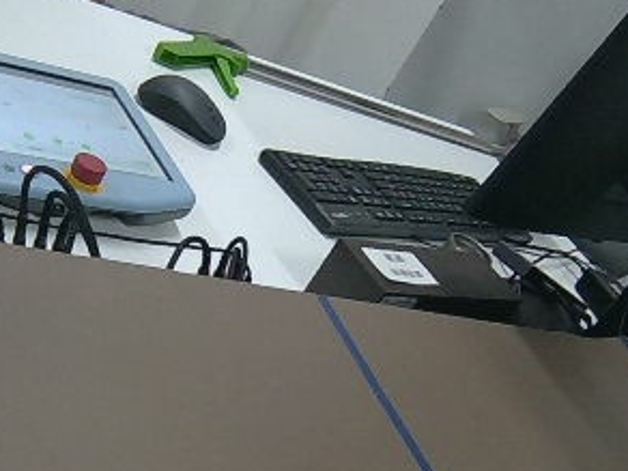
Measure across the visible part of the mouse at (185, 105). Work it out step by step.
Actual size ≈ 10.2 cm
Edges: (144, 81), (224, 128)
Size in the image = √((224 − 144)² + (128 − 81)²) = 93 px
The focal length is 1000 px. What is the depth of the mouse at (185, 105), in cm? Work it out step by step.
Distance = focal length × actual size / size in the image = 1000 × 10.2 / 93 = 109.7 cm
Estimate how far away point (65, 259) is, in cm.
62.8
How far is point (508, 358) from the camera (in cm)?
85.4
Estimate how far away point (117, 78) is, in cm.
113.6
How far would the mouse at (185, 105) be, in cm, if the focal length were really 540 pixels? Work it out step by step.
Distance = focal length × actual size / size in the image = 540 × 10.2 / 93 = 59.2 cm
